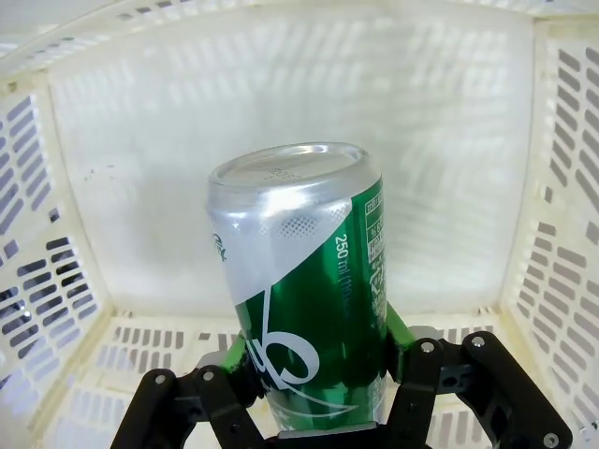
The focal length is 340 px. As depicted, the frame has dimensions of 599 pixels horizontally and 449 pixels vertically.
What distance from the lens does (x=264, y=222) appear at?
0.273 feet

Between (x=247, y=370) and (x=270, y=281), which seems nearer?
(x=270, y=281)

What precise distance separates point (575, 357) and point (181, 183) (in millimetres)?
285

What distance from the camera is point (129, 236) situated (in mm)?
255

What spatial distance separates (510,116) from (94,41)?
0.276 m

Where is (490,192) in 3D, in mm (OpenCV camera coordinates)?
(135, -27, 213)

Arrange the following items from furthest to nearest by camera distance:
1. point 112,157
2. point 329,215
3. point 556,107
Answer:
point 112,157 → point 556,107 → point 329,215

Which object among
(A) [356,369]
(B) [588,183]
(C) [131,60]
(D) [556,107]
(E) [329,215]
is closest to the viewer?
(E) [329,215]

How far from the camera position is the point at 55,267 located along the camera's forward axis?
223mm

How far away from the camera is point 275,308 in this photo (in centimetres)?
9.3

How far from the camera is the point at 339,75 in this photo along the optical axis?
0.190m

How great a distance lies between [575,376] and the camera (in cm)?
13.9

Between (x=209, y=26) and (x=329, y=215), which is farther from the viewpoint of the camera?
(x=209, y=26)

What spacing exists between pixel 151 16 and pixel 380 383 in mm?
207

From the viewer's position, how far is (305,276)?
8.8cm

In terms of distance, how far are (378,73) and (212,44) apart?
0.104m

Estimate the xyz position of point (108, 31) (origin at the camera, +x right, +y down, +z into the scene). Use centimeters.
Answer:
(-11.0, -11.4, 14.8)

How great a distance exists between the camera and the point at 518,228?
220mm

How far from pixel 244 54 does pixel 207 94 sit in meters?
0.035

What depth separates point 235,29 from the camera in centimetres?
18.0

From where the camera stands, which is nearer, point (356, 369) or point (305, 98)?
point (356, 369)

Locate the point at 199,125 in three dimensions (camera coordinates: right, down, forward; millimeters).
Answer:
(-66, -69, 210)

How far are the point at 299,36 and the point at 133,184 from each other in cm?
15.9
